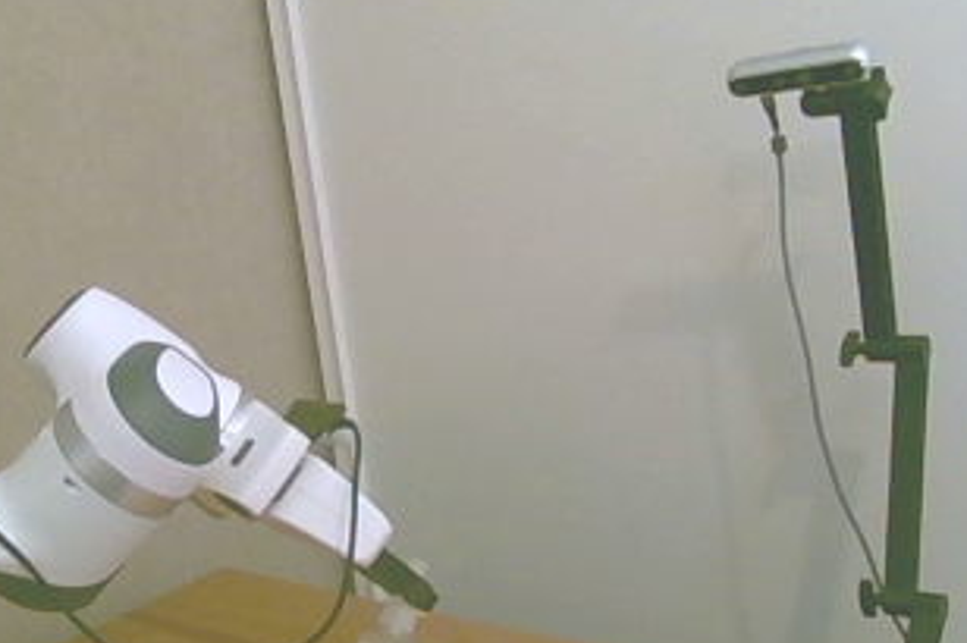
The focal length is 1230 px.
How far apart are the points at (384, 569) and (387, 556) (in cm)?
1.0
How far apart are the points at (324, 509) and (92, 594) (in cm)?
15.9
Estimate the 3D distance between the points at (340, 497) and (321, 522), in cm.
2.1
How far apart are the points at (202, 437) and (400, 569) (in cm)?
23.4
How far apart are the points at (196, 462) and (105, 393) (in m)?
0.068
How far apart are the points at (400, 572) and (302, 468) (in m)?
0.148
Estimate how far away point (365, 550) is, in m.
0.827
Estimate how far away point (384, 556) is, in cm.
91.8
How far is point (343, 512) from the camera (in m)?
0.820
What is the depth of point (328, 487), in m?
0.818
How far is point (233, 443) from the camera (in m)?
0.843
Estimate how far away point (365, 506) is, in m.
0.826
